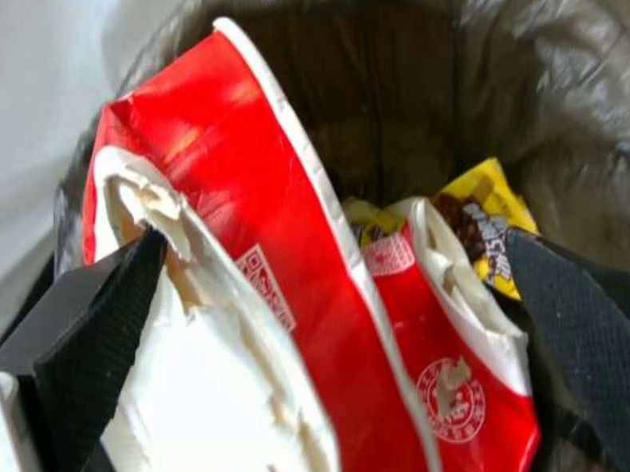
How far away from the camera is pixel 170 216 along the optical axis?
114 millimetres

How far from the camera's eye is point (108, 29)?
46.3cm

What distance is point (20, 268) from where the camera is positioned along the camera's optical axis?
1.282 ft

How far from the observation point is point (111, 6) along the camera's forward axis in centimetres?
47.0

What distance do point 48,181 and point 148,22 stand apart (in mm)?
203

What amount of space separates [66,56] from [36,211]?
0.13 meters

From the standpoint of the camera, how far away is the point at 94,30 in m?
0.45

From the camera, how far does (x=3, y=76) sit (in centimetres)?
37.9

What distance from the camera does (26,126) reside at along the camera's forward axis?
1.272ft

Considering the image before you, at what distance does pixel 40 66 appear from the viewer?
0.41 m

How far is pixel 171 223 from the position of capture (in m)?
0.12

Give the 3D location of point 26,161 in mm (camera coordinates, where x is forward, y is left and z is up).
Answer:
(387, 290, 56)

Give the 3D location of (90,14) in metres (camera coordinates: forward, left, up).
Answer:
(0.452, 0.262, 0.194)

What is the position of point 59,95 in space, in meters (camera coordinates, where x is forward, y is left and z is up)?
(0.412, 0.272, 0.112)

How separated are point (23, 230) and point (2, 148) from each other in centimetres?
6.2
